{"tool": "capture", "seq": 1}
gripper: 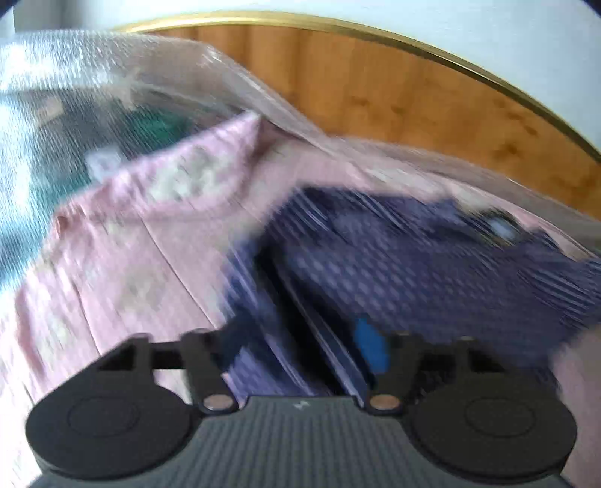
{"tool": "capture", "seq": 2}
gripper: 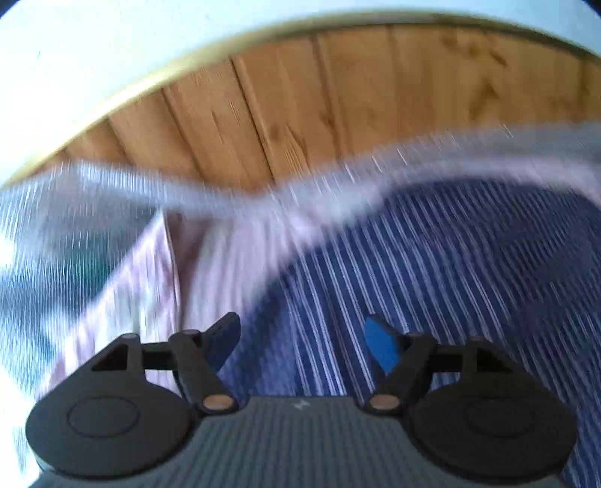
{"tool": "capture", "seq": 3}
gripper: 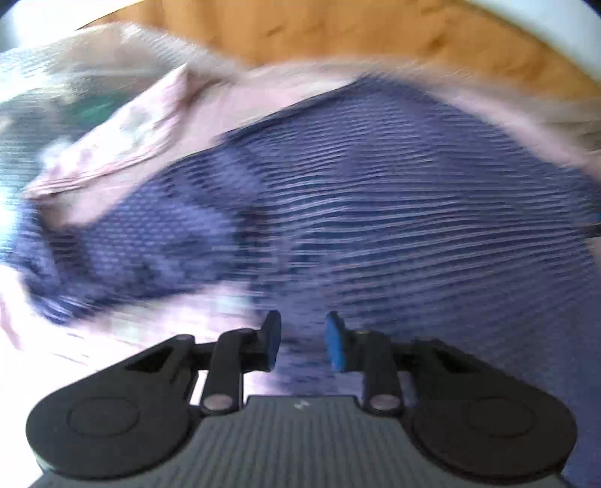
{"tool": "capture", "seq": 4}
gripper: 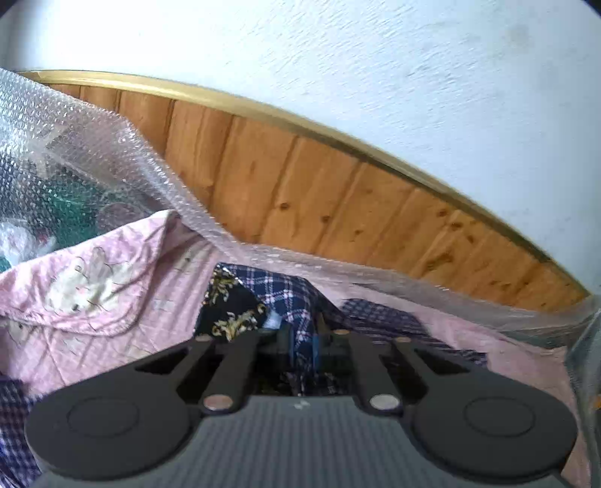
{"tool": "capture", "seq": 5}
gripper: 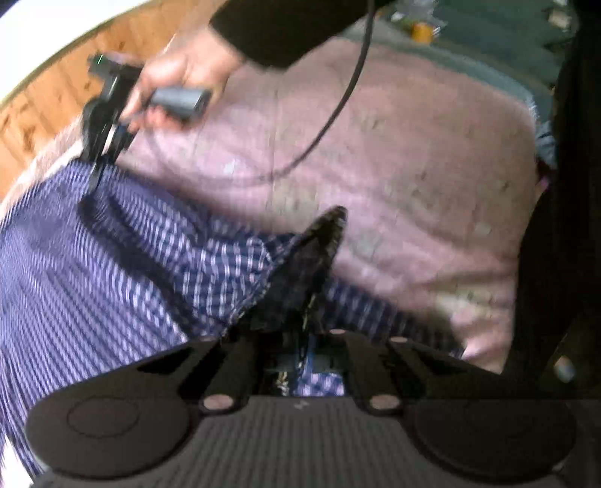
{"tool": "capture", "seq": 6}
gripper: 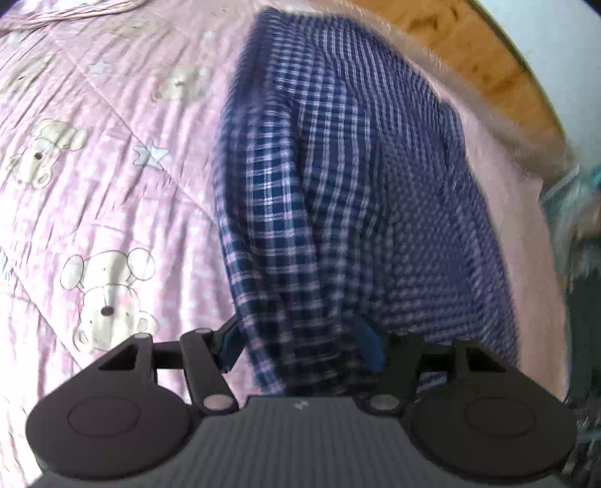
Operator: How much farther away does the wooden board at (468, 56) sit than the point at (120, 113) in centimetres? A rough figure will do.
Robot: approx. 25 cm
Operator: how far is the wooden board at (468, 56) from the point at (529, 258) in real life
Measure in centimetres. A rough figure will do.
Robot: approx. 44 cm
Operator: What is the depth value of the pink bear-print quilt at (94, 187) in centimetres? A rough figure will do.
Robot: approx. 13 cm
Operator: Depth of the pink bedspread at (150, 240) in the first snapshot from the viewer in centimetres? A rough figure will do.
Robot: approx. 30 cm
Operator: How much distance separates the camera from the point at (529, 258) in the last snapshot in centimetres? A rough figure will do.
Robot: approx. 44 cm
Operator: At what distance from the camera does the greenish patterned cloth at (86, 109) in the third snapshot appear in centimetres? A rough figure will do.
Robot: approx. 35 cm
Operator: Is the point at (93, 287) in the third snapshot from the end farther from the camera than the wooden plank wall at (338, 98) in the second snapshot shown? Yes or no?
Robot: no
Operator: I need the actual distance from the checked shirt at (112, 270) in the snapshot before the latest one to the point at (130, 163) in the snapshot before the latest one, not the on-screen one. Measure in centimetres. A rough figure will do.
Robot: approx. 19 cm
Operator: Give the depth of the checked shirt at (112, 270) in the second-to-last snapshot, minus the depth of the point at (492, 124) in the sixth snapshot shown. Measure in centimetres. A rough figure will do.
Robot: -30 cm
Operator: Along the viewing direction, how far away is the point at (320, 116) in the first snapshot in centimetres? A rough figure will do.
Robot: approx. 40 cm
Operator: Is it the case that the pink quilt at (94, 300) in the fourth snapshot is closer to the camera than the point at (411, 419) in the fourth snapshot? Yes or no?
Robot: no
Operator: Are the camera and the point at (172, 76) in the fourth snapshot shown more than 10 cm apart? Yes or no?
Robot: yes
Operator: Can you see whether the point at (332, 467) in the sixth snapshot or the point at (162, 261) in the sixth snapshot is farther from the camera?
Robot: the point at (162, 261) in the sixth snapshot
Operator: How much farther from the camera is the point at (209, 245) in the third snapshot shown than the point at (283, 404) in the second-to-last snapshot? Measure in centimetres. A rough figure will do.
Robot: 16 cm
